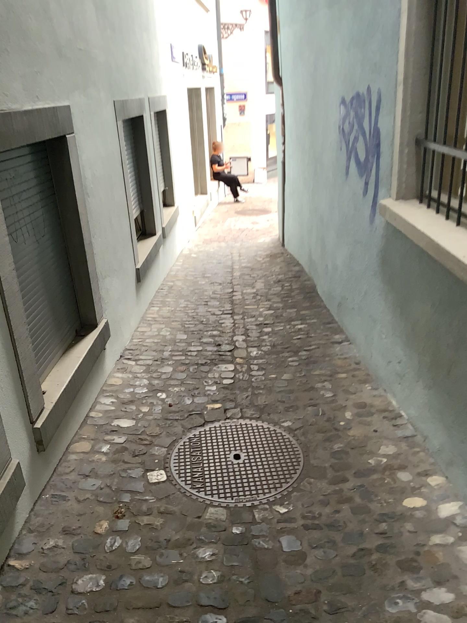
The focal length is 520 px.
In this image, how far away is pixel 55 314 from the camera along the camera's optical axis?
2.82 metres

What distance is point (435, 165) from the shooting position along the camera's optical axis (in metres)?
2.72

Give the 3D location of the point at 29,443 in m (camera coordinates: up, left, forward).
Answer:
(-0.58, 0.86, 2.18)

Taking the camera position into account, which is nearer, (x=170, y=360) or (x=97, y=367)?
(x=97, y=367)

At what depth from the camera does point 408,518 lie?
2.14 metres

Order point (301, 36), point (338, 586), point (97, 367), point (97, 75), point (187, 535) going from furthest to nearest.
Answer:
point (301, 36) > point (97, 75) > point (97, 367) > point (187, 535) > point (338, 586)

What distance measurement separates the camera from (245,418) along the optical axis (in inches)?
118

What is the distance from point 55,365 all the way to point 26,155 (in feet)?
3.52

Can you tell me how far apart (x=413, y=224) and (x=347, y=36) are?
5.95 feet

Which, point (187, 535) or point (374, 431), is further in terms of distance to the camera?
point (374, 431)

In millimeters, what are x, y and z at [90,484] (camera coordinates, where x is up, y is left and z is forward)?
(-846, 672, 2436)

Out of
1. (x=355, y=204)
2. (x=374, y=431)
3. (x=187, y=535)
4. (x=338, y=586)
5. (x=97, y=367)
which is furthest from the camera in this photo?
(x=355, y=204)

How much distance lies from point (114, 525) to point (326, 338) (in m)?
2.23

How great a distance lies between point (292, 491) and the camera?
2.38 meters

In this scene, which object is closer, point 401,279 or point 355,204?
point 401,279

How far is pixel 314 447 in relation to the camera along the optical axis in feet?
8.81

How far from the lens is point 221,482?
2475 millimetres

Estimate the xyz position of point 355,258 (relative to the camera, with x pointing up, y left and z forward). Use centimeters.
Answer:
(34, -89, 373)

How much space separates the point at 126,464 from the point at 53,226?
1353 millimetres

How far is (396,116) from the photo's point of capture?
2752 millimetres

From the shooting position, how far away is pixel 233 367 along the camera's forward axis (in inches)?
142

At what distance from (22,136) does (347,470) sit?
216 centimetres

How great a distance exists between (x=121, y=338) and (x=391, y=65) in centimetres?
256
